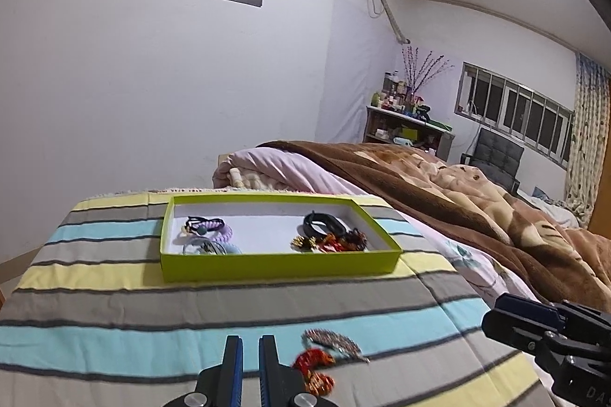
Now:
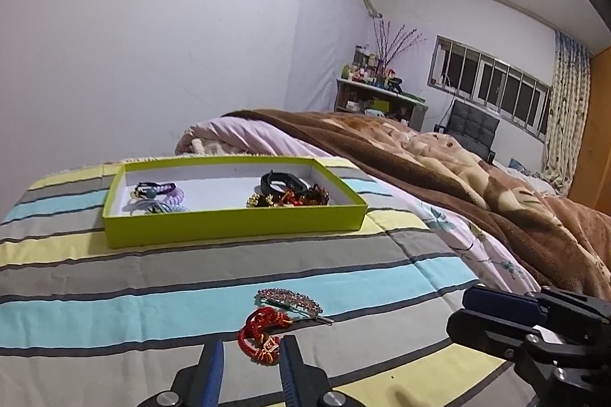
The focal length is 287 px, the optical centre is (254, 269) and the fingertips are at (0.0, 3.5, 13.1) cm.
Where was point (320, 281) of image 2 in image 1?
[358, 323]
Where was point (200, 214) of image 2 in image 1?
[251, 257]
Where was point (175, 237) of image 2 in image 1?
[226, 275]
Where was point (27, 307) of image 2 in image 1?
[85, 333]
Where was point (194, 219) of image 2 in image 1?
[245, 260]
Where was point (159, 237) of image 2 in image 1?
[211, 274]
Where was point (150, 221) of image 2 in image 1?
[204, 260]
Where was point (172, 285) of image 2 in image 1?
[226, 322]
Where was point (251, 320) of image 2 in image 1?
[300, 358]
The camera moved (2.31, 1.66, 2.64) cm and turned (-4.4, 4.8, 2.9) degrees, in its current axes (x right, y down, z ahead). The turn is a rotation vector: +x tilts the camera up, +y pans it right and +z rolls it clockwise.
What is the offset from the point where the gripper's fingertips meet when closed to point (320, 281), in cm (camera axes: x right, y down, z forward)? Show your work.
Match in image 1: (358, 323)
Lens distortion: too large to triangulate
Depth ≈ 24.8 cm
Right of the camera = (x - centre x) × depth / focal length = (320 - 254) × 24.8 / 287 = 5.7 cm
Down from the camera = (y - centre y) × depth / focal length = (281 - 269) × 24.8 / 287 = 1.0 cm
From the fingertips = (right, down, depth) - fingertips = (5.7, 1.0, 24.8) - (0.0, 3.5, 13.1) = (5.7, -2.5, 11.7) cm
Between the fingers? no
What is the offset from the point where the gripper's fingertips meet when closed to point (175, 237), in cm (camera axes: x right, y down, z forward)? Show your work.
Match in image 1: (226, 275)
Lens distortion: too large to triangulate
Depth ≈ 26.4 cm
Right of the camera ≈ -7.5 cm
Down from the camera ≈ -3.0 cm
From the fingertips = (right, down, depth) - fingertips = (-7.5, -3.0, 26.4) - (0.0, 3.5, 13.1) = (-7.5, -6.5, 13.3) cm
Between the fingers? no
